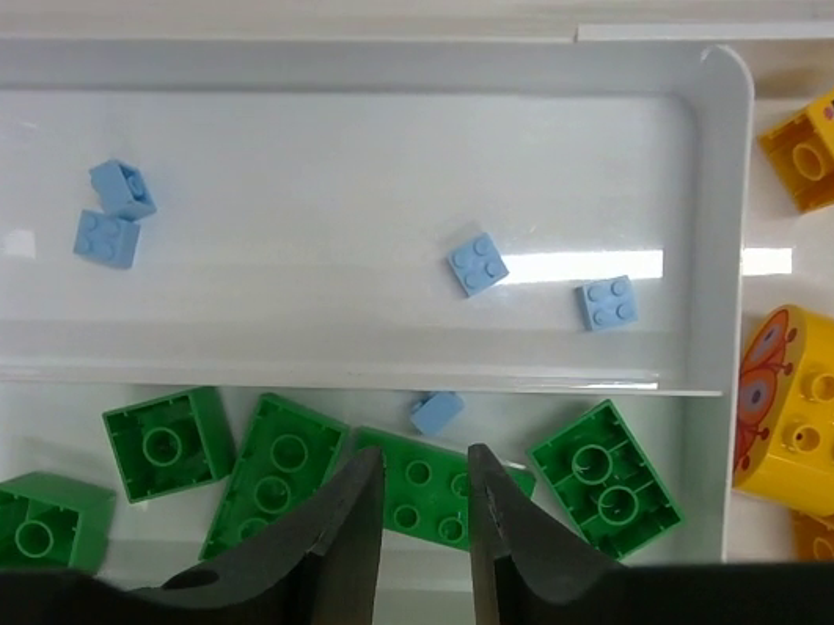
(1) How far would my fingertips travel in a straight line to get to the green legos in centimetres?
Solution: 10.6 centimeters.
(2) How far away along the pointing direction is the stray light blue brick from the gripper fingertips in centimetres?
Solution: 4.4 centimeters.
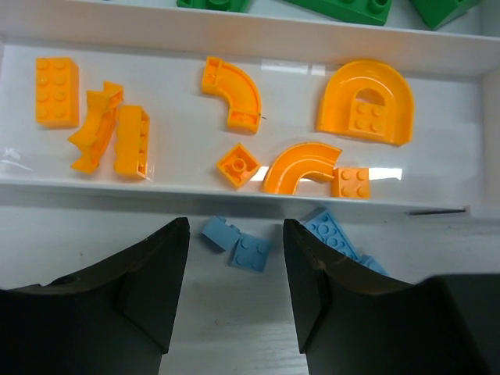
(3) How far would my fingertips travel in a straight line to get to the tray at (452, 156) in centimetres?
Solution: 12.3 centimeters.
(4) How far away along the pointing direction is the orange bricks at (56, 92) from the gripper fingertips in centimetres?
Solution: 4.5 centimeters.
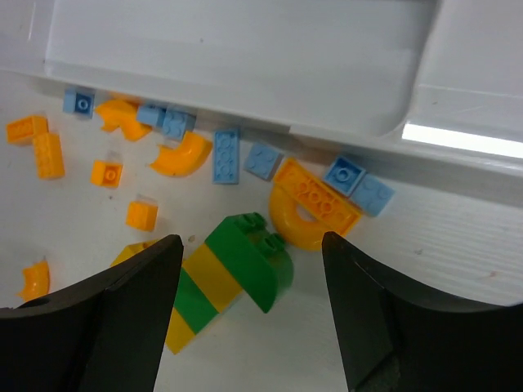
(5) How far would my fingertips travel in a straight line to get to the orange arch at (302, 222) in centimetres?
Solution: 3.8 centimeters.
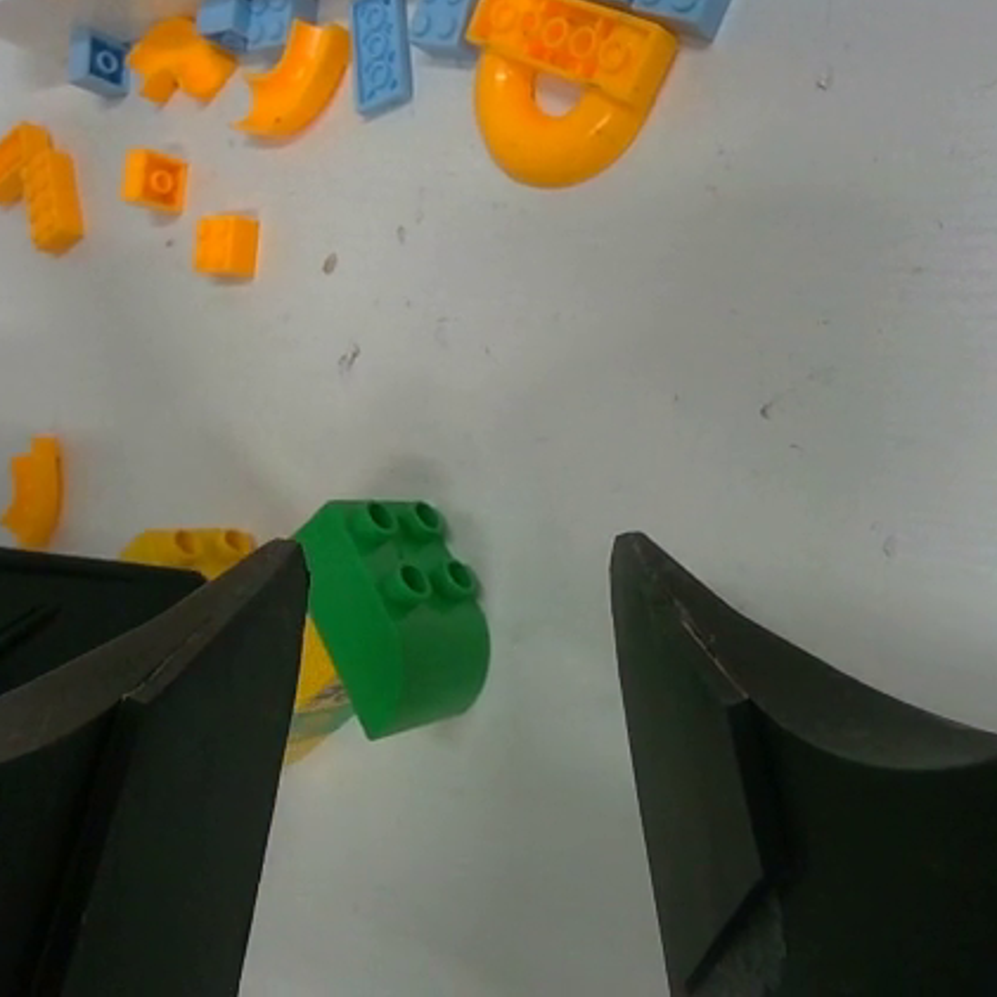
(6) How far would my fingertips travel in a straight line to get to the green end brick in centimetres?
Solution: 4.9 centimeters.
